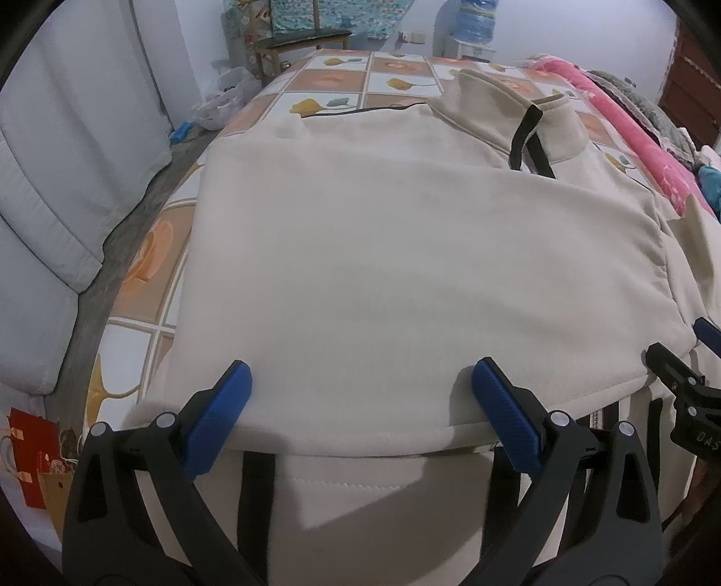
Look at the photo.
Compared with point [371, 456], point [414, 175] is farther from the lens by 8.1 centimeters.
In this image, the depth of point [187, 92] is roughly 102.3 centimeters.
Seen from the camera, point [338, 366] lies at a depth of 11.3 centimeters.
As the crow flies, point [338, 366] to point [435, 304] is 5.3 centimeters.
